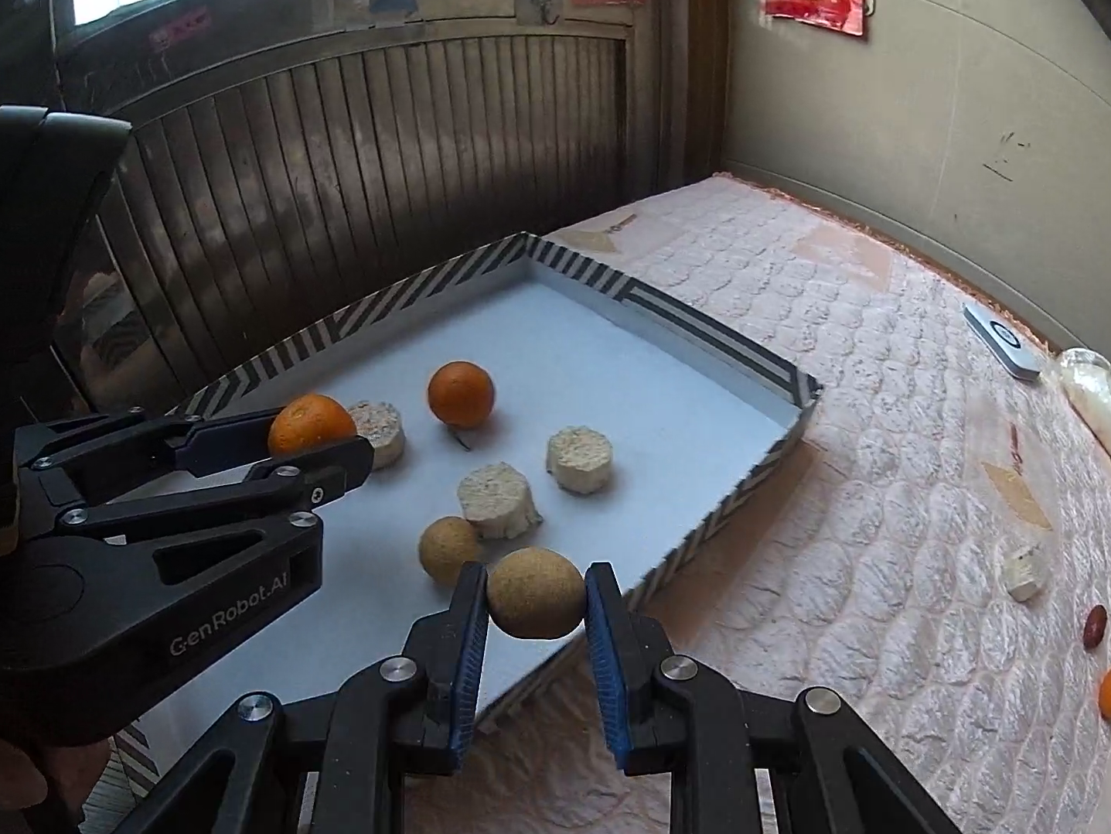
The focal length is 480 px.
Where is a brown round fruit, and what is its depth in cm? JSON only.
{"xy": [461, 387], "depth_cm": 21.4}
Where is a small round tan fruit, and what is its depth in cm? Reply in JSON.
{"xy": [538, 597], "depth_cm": 10.9}
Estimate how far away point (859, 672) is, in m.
0.141
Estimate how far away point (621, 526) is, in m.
0.193
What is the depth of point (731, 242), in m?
0.381
